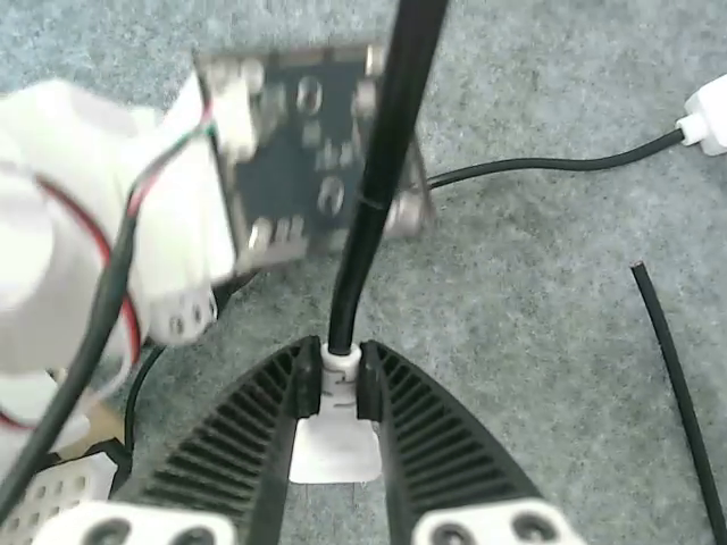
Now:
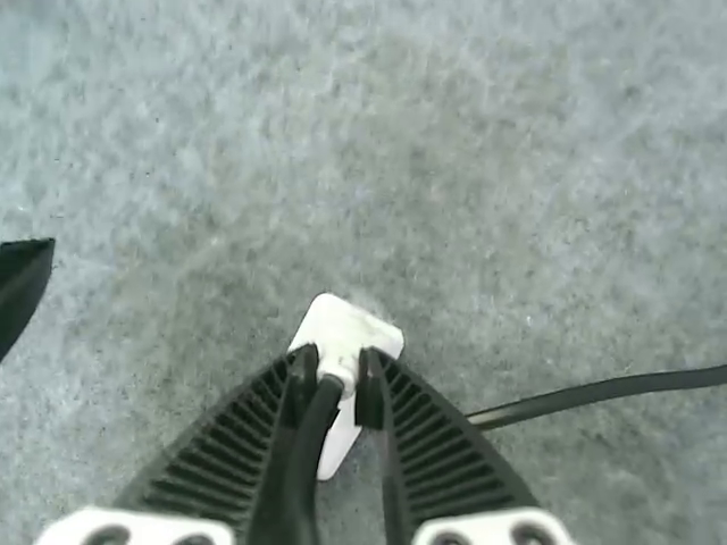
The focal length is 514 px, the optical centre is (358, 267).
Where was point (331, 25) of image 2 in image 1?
out of view
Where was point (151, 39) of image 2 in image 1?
out of view
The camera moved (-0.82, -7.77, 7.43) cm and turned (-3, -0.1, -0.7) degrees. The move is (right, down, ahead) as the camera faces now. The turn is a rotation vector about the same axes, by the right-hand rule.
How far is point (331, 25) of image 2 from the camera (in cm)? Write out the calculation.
Match in image 1: out of view, so can't triangulate
Depth ≈ 18.8 cm
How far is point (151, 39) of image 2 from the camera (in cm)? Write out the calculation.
Match in image 1: out of view, so can't triangulate
Depth ≈ 18.8 cm
